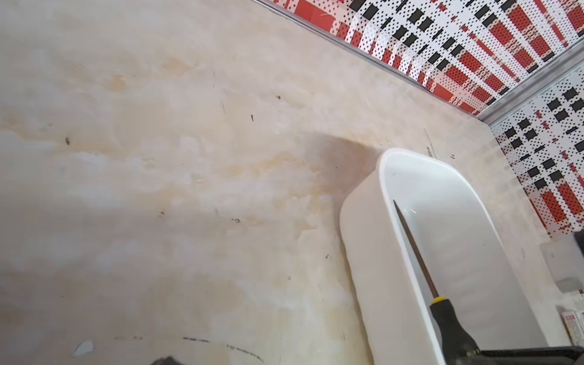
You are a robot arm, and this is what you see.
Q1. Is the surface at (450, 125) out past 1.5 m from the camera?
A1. no

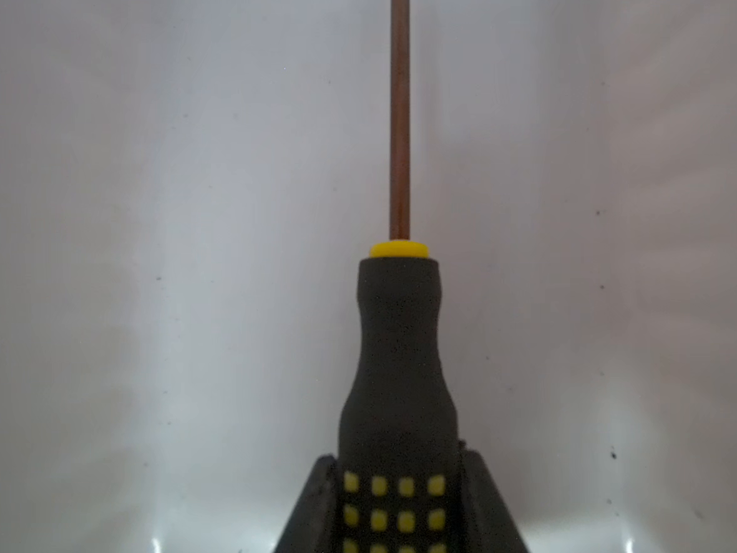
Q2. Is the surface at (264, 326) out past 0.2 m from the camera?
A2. no

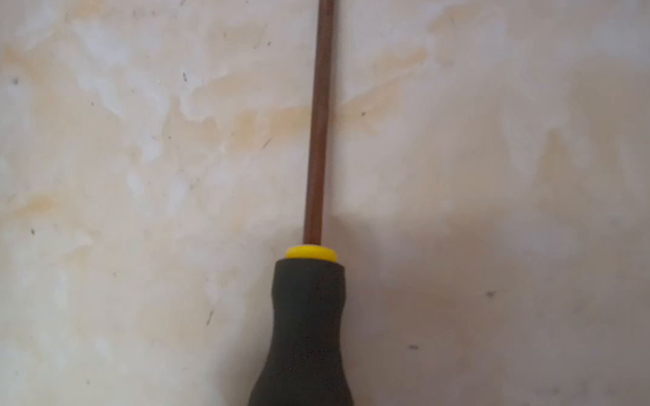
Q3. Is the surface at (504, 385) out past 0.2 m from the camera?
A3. no

